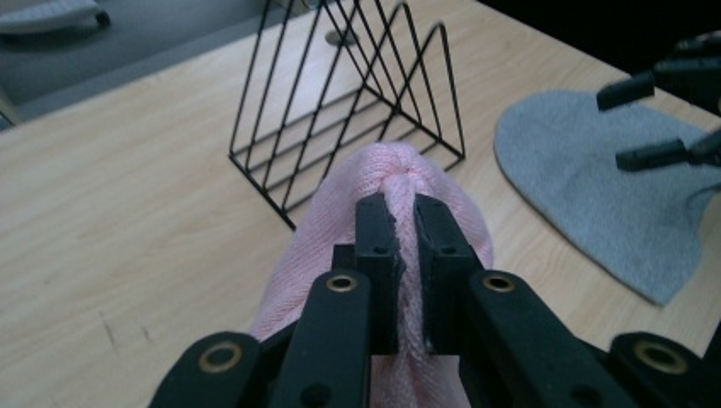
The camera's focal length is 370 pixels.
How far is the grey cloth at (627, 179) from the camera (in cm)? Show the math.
Physical size ≈ 21.8 cm
Opposite edges: (528, 99), (696, 234)
Size in the image = √((696 - 528)² + (234 - 99)²) = 216 px
Distance = focal length · physical size / size in the image = 370 · 21.8 / 216 = 37.3 cm
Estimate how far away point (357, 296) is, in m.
0.067
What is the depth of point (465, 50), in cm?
52.0
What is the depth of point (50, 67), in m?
1.374
